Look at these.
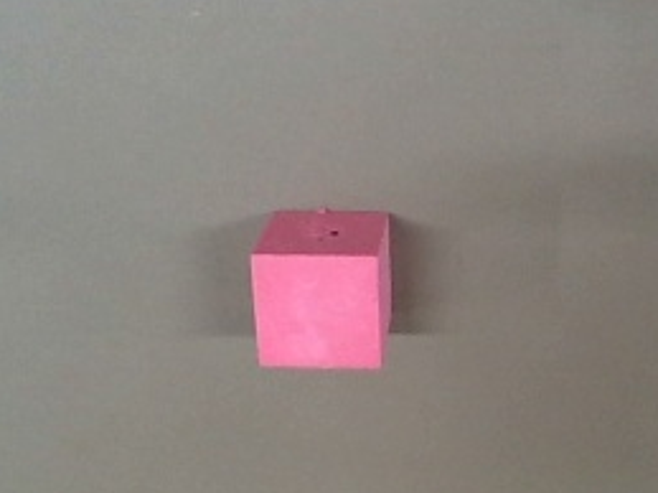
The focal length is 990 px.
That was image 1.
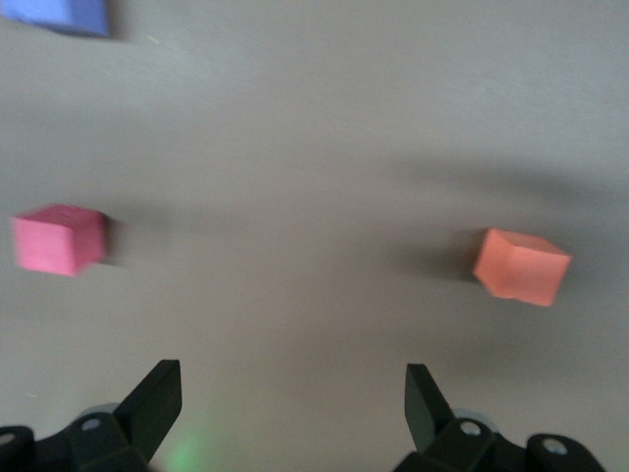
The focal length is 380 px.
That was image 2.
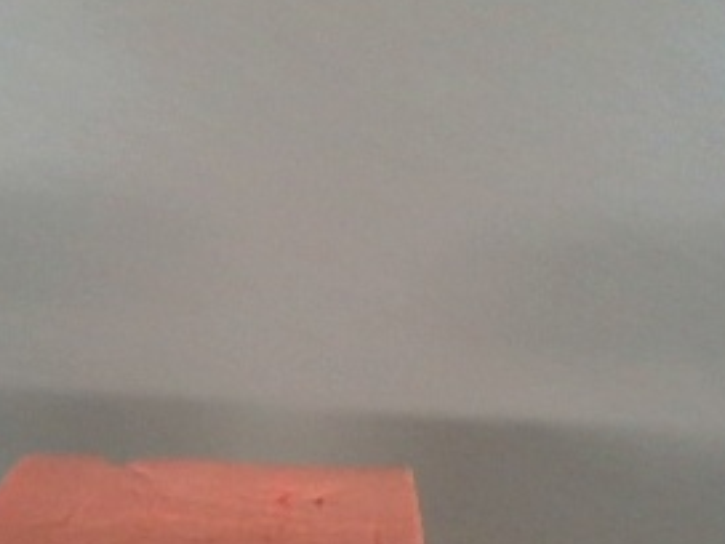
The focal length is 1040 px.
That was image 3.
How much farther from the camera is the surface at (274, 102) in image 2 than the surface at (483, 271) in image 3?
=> 16.0 centimeters
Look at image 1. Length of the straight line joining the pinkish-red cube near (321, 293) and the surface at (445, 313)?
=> 8.8 centimeters
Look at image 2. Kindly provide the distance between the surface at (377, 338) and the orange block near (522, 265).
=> 19.7 centimeters
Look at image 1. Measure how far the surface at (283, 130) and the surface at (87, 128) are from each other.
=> 9.9 centimeters
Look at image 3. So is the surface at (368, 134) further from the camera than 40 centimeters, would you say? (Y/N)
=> N
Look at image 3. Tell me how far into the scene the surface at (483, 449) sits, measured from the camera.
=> 24.6 centimeters
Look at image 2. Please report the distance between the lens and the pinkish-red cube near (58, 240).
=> 40.6 centimeters
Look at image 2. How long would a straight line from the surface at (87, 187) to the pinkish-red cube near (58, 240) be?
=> 7.3 centimeters
